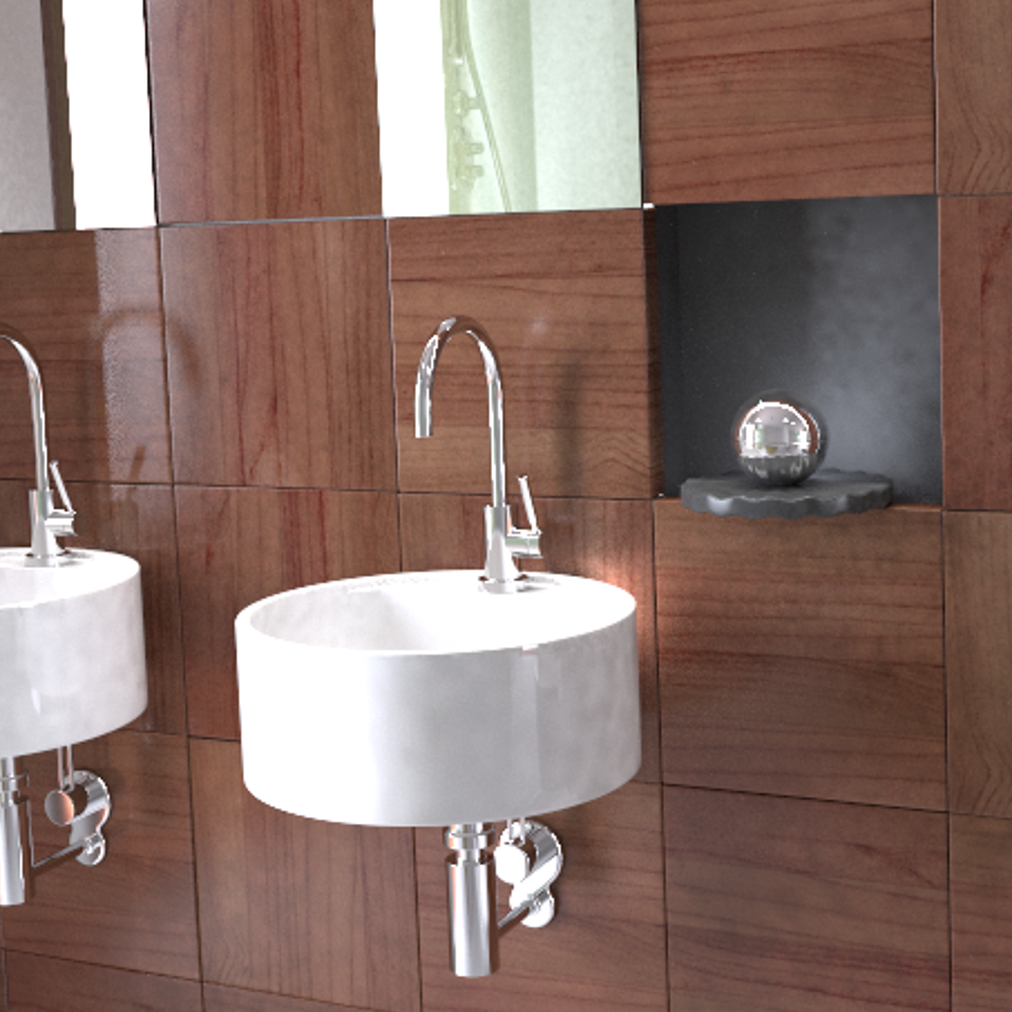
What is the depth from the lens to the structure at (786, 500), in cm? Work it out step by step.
Opposite edges: (679, 496), (894, 493)
Real size across the view ≈ 22.7 cm
Size in the image = √((894 - 679)² + (496 - 493)²) = 215 px
Focal length ≈ 1980 px
Distance from the camera = focal length × real size / size in the image = 1980 × 22.7 / 215 = 209.1 cm
